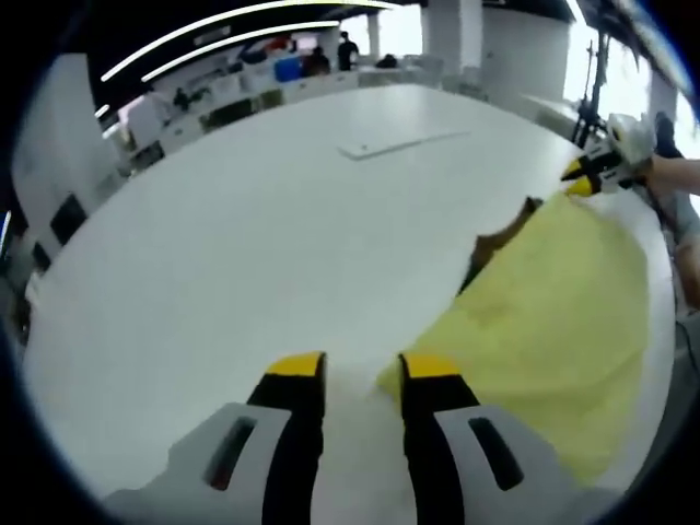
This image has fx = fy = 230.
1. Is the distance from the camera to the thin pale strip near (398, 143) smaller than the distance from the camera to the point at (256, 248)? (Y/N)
N
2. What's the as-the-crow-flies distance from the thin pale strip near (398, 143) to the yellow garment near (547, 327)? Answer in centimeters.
Around 33.5 centimeters.
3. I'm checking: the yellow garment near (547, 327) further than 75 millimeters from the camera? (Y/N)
Y
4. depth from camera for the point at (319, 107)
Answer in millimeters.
That's 580 millimeters.
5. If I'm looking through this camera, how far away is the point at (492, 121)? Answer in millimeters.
I'd estimate 482 millimeters.
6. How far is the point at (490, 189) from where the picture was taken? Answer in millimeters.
About 258 millimeters from the camera.
